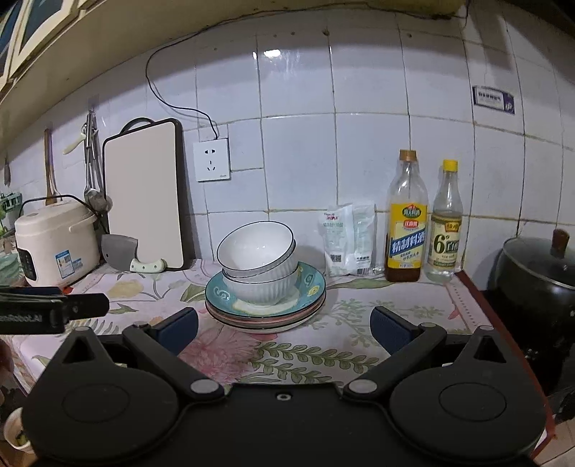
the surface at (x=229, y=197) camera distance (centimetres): 59.0
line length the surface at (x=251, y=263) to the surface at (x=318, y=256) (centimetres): 22.4
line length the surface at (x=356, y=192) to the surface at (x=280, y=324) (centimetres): 31.7
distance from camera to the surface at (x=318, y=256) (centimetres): 59.3
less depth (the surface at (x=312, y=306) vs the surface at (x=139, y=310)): surface at (x=312, y=306)
